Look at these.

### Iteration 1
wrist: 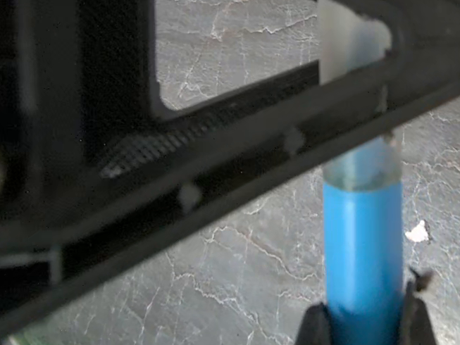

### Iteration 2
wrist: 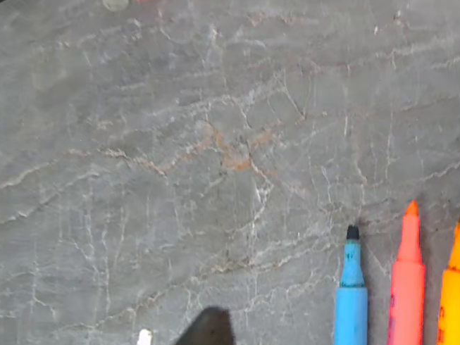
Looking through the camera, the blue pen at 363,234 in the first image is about 0.082 metres away.
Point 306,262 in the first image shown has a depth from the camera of 0.254 metres.
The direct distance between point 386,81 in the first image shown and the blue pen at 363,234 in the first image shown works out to 0.026 metres.
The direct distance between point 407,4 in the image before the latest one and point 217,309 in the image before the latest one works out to 0.246 metres.
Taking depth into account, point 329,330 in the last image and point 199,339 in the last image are 0.160 metres apart.
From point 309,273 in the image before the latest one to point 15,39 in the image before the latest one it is 0.209 metres.
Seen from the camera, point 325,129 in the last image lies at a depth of 0.260 metres.
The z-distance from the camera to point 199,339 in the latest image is 0.096 metres.
